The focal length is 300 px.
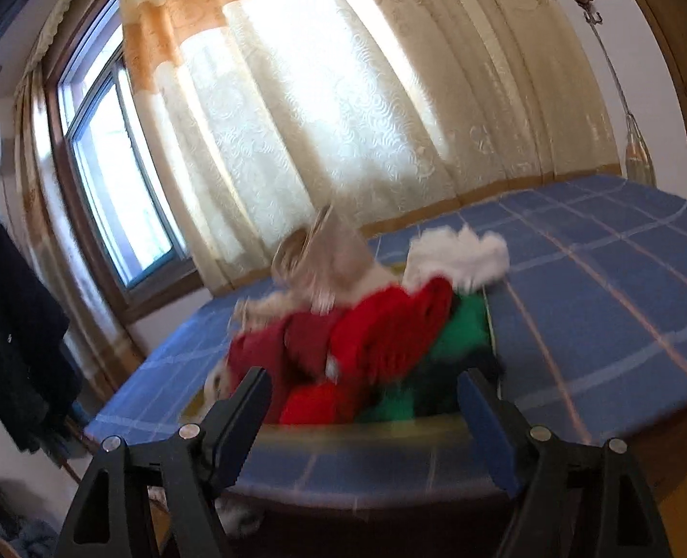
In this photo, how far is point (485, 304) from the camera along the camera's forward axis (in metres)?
0.209

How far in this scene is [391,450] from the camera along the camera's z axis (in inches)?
6.60

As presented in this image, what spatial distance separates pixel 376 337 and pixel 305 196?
21.27 inches

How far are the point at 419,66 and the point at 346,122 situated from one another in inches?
7.58

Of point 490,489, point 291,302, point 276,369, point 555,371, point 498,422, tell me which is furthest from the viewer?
point 291,302

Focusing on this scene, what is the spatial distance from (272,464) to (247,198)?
0.630 meters

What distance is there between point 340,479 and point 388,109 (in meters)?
0.600

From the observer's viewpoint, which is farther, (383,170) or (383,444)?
(383,170)

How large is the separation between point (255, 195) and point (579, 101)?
78.3cm

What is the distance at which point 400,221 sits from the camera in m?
0.646

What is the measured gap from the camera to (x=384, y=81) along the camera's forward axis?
49.3 cm

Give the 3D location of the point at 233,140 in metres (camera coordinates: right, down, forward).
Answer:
(-0.267, -0.330, 0.621)

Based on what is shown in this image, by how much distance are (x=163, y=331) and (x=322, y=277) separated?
113.3cm

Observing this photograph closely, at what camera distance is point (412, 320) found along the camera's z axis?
0.191 meters

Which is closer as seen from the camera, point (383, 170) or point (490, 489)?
point (490, 489)

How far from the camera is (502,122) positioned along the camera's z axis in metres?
0.478

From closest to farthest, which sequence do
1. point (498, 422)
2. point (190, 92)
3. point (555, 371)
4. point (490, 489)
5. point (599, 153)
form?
point (498, 422)
point (490, 489)
point (555, 371)
point (599, 153)
point (190, 92)

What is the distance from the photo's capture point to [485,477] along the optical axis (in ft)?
0.402

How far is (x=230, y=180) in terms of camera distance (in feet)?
2.231

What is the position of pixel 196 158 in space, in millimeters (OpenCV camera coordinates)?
(-380, -311, 655)

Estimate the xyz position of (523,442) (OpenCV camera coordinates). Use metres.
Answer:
(0.047, 0.043, 0.059)

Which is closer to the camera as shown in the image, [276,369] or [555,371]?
[555,371]

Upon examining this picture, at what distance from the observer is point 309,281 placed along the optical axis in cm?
26.5
